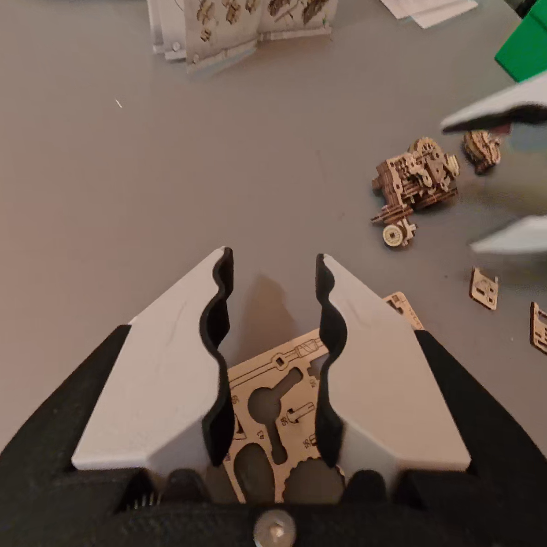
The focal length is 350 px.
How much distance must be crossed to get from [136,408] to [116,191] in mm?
144

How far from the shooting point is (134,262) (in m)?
0.173

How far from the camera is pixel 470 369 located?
0.709ft

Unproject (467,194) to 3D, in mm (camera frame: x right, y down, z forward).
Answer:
(163, -64, 298)

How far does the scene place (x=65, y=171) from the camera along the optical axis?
0.181 meters

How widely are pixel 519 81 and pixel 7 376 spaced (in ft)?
1.857

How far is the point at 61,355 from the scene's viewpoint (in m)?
0.145

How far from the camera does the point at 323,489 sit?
15.5 centimetres

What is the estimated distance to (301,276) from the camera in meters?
0.203

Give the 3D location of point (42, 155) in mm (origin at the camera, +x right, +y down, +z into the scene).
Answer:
(-114, -57, 181)

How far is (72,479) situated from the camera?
0.059 metres

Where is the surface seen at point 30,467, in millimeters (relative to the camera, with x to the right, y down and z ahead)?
(-42, 34, 61)

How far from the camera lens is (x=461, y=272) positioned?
9.94 inches

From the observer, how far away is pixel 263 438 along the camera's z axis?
155 millimetres

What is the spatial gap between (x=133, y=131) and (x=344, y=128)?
154 mm
